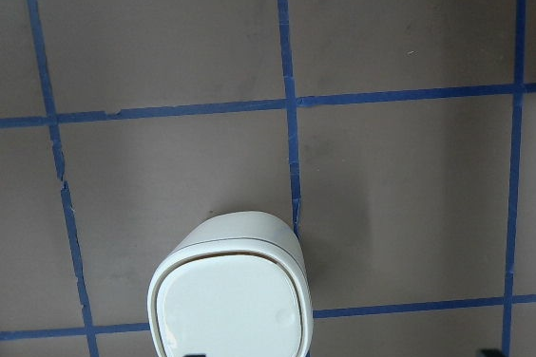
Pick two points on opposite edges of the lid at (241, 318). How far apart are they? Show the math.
Real size ≈ 11.3 cm
Edges: (158, 331), (299, 310)
Size in the image = √((299 - 158)² + (331 - 310)²) = 143 px
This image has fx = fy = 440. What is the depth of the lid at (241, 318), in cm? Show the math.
Depth = focal length × real size / size in the image = 440 × 11.3 / 143 = 34.8 cm
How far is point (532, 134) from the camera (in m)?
0.462
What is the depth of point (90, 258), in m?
0.475
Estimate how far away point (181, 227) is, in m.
0.471
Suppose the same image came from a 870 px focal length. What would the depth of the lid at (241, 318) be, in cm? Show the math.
Depth = focal length × real size / size in the image = 870 × 11.3 / 143 = 68.7 cm
